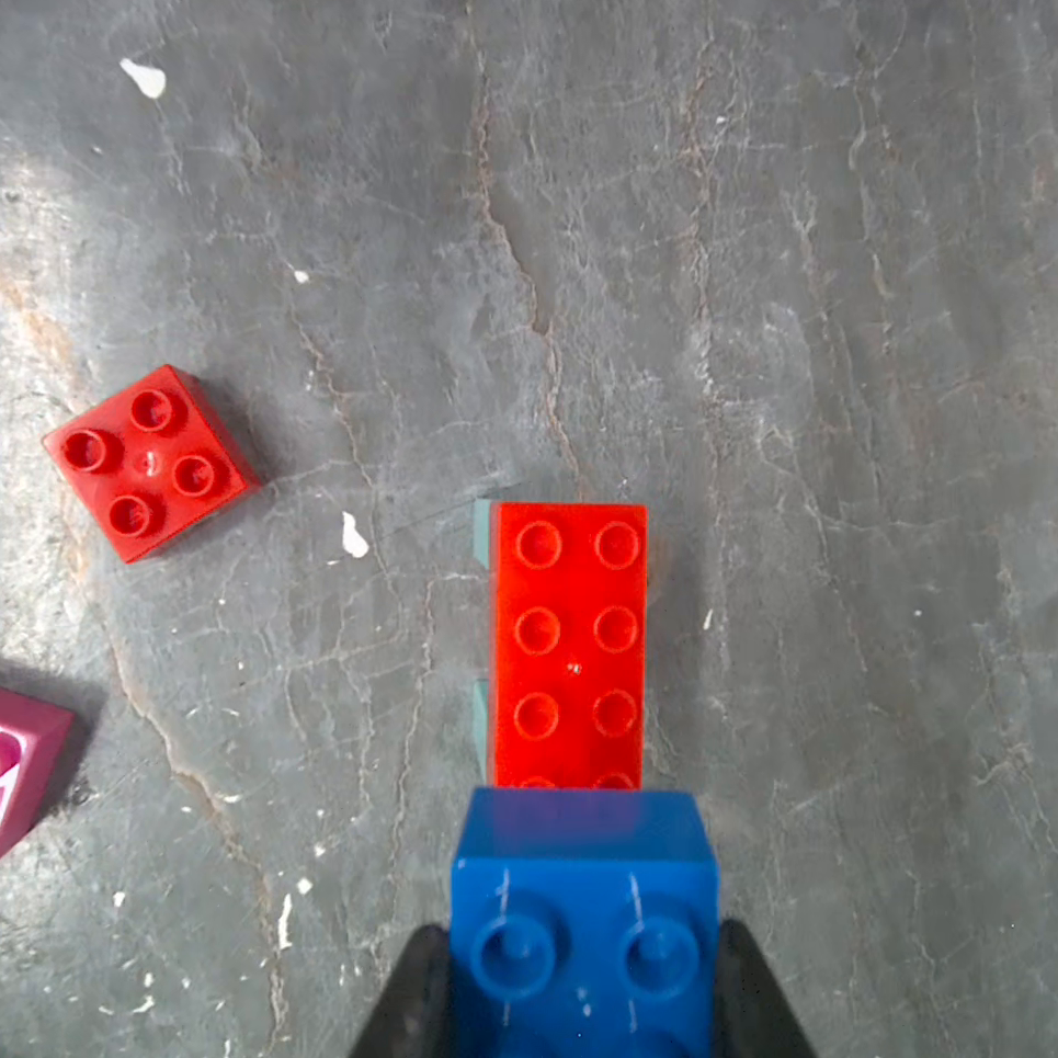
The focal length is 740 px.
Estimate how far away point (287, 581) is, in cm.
19.5
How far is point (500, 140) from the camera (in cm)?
20.1
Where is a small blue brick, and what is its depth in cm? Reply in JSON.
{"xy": [588, 878], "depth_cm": 8.8}
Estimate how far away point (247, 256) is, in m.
0.189
